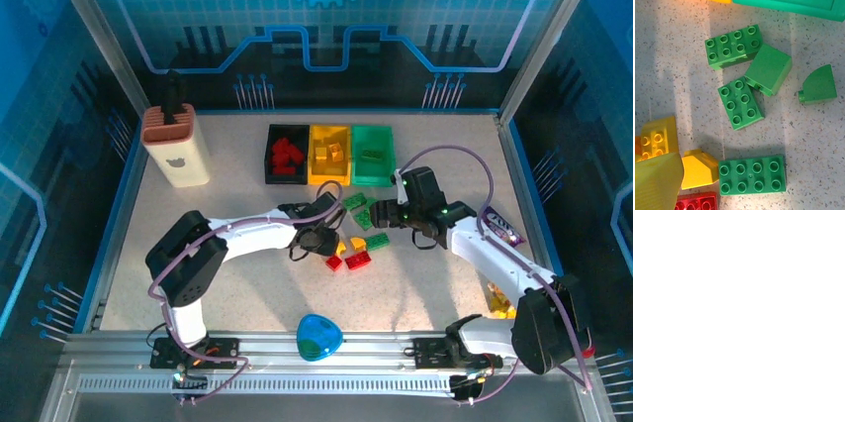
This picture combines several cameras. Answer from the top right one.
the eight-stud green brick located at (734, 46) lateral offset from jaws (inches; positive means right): -1.3
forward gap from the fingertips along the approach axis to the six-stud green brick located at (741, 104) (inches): 4.3
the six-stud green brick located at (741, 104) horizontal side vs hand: left
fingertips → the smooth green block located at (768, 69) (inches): 4.5
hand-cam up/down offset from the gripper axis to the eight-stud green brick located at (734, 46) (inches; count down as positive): -0.6
